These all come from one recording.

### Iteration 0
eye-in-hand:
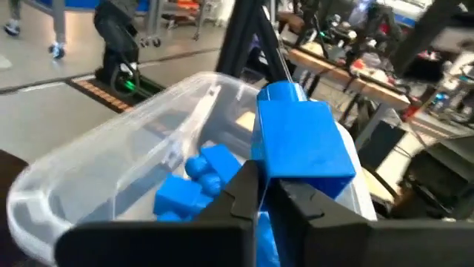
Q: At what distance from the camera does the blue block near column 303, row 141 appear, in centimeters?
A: 9.0cm.
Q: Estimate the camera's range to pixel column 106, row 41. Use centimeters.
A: 45.3cm.

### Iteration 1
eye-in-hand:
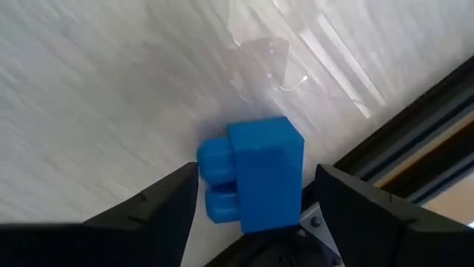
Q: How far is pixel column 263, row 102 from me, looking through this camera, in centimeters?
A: 15.1cm.
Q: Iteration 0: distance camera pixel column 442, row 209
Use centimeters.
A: 32.1cm.
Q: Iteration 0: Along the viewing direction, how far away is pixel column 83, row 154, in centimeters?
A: 13.7cm.
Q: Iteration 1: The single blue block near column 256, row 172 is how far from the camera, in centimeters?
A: 13.2cm.
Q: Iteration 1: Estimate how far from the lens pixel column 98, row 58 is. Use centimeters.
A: 12.6cm.
